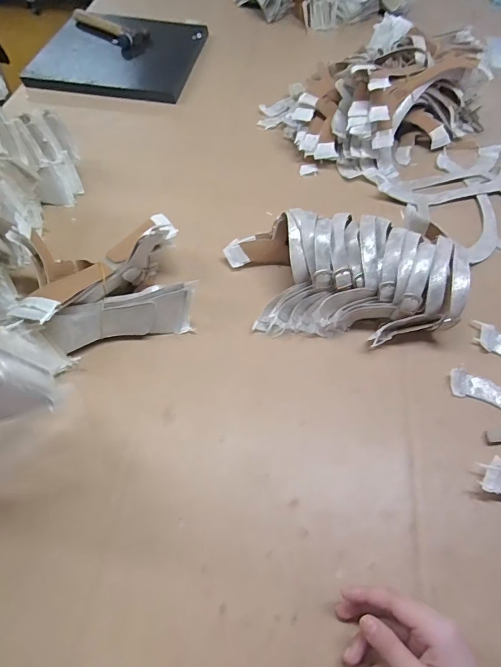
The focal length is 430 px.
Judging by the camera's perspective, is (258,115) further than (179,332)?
Yes

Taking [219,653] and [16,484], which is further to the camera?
[16,484]

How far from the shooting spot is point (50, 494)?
42.8cm

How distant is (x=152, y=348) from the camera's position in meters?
0.527

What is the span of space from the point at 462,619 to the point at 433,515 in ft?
0.280

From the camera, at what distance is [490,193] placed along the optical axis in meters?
0.706

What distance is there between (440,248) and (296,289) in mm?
179

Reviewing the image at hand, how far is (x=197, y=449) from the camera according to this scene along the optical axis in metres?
0.449

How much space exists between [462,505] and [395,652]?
0.534 feet

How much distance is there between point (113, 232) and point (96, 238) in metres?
0.026

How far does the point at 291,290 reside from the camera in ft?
1.770

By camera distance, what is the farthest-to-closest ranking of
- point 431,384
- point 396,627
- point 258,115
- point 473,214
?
point 258,115 > point 473,214 > point 431,384 > point 396,627

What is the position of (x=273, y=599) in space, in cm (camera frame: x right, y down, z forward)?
(2.0, 23.6, 37.9)

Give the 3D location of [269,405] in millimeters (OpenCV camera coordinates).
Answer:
(22, 81, 480)

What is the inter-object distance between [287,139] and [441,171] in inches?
10.66

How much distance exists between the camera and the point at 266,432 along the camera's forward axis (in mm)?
463

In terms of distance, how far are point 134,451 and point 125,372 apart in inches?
3.90

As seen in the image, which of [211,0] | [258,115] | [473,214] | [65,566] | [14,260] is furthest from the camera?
[211,0]

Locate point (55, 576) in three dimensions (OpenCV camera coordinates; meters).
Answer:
(-0.177, 0.221, 0.388)

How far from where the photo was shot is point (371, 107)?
670 millimetres

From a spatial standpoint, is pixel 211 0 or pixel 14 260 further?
pixel 211 0

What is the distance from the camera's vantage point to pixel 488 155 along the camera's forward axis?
2.456 ft

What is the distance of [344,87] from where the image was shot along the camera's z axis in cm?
70.7
